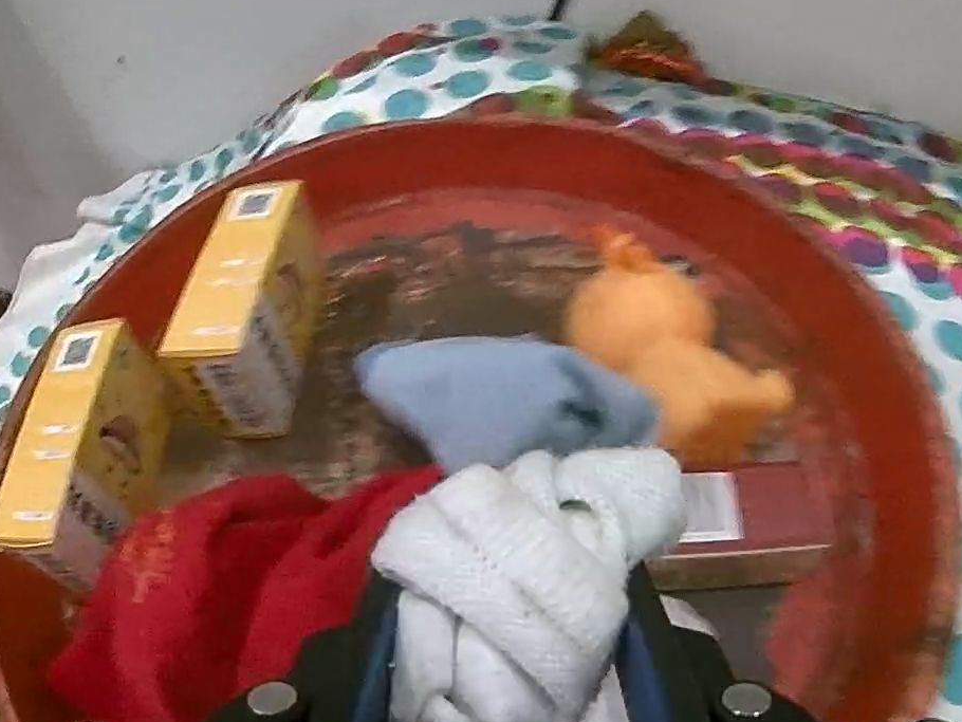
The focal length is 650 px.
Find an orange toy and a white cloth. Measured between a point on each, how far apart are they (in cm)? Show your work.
Orange toy: pixel (637, 317), depth ≈ 18.5 cm
White cloth: pixel (515, 566), depth ≈ 9.7 cm
Difference across the image ≈ 6.2 cm
Depth difference = 18.5 - 9.7 = 8.8 cm
Straight-line distance = √(difference across the image² + depth difference²) = √(6.2² + 8.8²) = 10.8 cm
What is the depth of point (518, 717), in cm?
8.6
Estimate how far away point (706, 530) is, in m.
0.165
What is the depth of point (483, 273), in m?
0.266
